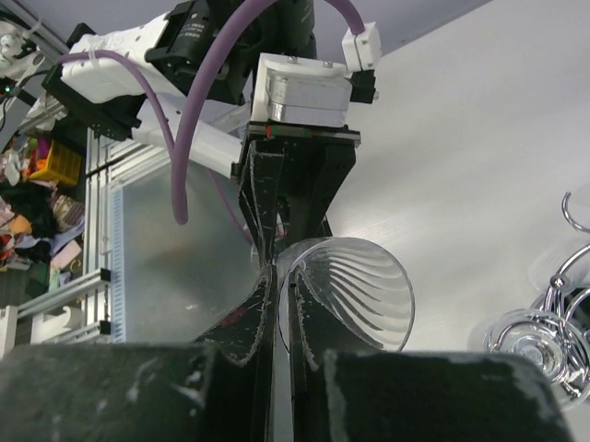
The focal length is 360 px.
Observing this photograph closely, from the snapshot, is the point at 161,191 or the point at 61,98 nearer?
the point at 61,98

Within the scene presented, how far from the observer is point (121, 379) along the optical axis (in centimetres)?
3.2

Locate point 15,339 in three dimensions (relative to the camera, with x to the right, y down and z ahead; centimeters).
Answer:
(-64.5, 26.6, 82.3)

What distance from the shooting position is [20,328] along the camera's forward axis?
839mm

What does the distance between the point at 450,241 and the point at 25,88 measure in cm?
75.2

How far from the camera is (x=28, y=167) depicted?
2120 mm

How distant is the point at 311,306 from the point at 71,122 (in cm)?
137.8

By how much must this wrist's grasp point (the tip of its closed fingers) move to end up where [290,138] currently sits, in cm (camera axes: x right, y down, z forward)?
(0.1, -7.6, 8.6)

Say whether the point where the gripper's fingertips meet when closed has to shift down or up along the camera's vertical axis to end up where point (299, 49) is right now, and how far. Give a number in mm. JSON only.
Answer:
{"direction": "up", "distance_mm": 147}

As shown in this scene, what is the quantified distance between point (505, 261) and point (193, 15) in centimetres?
50.3

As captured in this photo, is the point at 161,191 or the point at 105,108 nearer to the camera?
the point at 105,108

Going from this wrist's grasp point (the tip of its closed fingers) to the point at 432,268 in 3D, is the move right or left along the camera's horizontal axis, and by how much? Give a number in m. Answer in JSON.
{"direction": "right", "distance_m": 0.216}

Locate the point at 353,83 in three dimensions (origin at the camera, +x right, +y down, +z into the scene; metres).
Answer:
(0.030, -0.072, 0.183)

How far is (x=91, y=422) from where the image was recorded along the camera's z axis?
30mm

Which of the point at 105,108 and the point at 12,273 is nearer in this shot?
the point at 105,108

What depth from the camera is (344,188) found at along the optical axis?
664 mm

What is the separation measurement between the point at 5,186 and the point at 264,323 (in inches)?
103.33

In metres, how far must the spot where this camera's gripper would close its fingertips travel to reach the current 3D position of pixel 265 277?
0.026

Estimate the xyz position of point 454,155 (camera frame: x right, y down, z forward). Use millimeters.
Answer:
(268, -116, 605)

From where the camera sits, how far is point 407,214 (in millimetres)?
599

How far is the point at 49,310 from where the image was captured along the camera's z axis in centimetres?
83.0

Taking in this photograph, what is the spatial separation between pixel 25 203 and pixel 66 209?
219 millimetres

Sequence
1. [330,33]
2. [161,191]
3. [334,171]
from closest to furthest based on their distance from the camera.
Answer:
[334,171] → [330,33] → [161,191]

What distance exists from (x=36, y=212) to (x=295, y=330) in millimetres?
2490

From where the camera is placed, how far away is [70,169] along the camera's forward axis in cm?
222.6

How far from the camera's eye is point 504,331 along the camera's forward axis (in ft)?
0.894

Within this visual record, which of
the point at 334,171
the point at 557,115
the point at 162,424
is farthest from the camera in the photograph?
the point at 557,115
